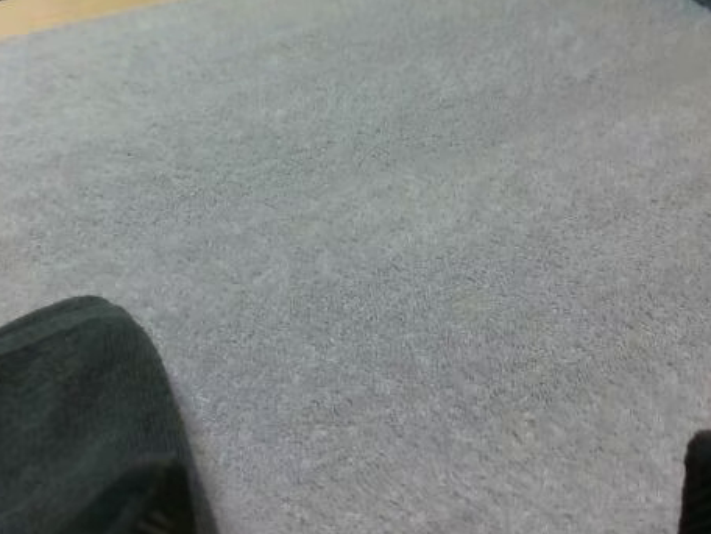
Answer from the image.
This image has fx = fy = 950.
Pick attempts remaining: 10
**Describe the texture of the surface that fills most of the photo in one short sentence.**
It has a fine, speckled, short-pile texture like carpet.

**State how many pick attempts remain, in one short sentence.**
There are 10 pick attempts remaining.

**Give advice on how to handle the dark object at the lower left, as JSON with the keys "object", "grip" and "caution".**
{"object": "dark fabric-like item at the lower left", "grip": "pinch gently near its rounded upper edge", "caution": "check that it is loose and not part of something larger before lifting"}

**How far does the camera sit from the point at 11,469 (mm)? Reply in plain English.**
Looking through the camera, the point at 11,469 is about 339 mm away.

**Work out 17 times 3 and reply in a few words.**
It is 51.

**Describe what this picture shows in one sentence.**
A light grey, carpet-like surface fills most of the view, with a dark, fabric-like object at the lower left, small dark shapes at the right edge and a strip of tan surface at the top left.

